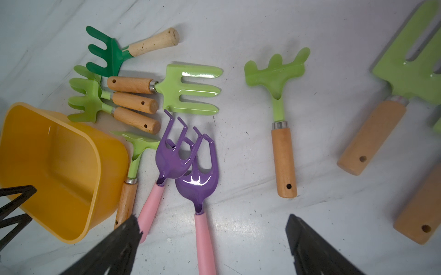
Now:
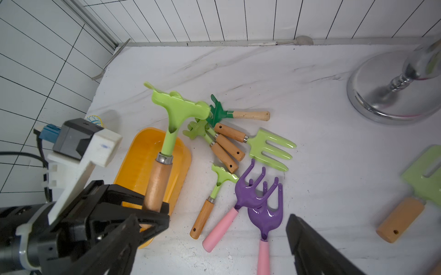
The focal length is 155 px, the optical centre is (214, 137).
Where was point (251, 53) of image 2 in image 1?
out of view
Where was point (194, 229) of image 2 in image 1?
[116, 223]
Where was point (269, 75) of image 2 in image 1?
out of view
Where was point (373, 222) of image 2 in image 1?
[334, 151]
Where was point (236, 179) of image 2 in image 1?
[157, 143]
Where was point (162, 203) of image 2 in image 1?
moved
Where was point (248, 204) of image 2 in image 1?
[175, 172]
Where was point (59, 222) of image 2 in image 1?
moved
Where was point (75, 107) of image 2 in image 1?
out of view
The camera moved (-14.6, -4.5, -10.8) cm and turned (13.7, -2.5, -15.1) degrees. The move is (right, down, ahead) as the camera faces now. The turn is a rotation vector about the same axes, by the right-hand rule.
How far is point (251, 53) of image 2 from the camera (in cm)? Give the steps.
In image 1: out of view, so can't triangulate
Depth: about 45.6 cm
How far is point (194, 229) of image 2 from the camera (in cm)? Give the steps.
In image 1: (116, 223)
Lens distortion: small, but non-square pixels can throw off triangulation
Depth: about 34.6 cm
